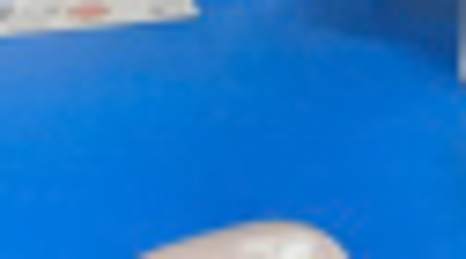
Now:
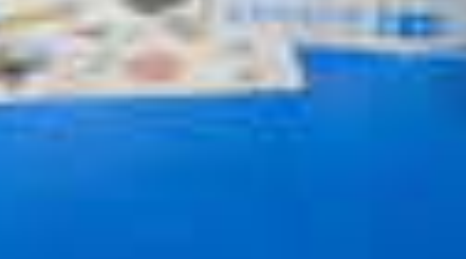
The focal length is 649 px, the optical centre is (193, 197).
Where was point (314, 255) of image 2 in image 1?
[210, 102]
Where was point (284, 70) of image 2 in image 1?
[184, 7]
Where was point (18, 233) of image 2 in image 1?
[6, 105]
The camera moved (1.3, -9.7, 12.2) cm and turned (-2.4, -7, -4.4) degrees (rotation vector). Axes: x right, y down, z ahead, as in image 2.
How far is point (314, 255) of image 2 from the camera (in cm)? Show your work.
In image 1: (210, 102)
Lens distortion: small
Without the rotation = (210, 102) rotated by (2.4, 7, 4.4) degrees = (299, 77)
Disparity in y = 77 − 255 = -178 px
Pixels from centre = 77 − 197 = -120 px
Depth = (focal length × move down − pixels from centre × move ahead) ÷ disparity = (649 × (-9.7) − (-120) × 12.2) ÷ (-178) = (-6295.3 − (-1464)) ÷ (-178) = -4831.3 ÷ (-178) = 27.1 cm
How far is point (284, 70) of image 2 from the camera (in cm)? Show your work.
In image 1: (184, 7)
Lens distortion: too large to triangulate
Depth by eye ≈ 37.2 cm
